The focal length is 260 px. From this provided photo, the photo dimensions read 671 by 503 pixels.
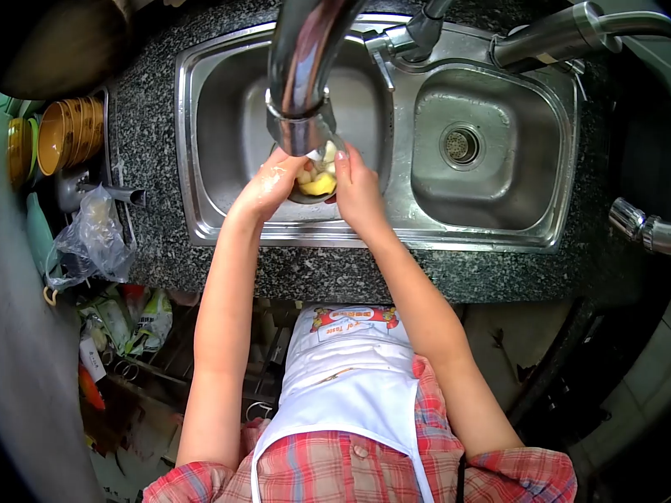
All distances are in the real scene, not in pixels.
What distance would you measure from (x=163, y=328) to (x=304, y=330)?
0.854 meters

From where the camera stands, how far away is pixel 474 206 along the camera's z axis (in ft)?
1.524

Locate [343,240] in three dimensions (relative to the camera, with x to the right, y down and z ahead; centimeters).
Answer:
(1.2, -1.7, 40.6)

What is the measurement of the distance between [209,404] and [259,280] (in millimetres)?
258

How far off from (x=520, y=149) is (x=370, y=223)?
41.8 centimetres

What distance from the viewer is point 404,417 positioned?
0.204 m

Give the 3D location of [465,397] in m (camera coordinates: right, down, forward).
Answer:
(0.145, 0.166, 0.232)

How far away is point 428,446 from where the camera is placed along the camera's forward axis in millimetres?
174

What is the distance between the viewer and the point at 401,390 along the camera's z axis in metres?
0.251

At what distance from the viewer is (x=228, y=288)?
0.279 m

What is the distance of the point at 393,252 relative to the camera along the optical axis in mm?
313

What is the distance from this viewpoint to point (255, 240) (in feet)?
0.999

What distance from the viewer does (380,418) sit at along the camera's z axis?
197 millimetres

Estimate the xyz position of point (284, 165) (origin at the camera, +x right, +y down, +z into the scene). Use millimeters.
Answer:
(-60, -99, 283)

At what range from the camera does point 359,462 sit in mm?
139

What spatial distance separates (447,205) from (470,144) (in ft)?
0.589

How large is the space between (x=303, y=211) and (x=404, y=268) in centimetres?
22.0

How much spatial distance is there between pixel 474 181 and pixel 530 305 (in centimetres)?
52.1
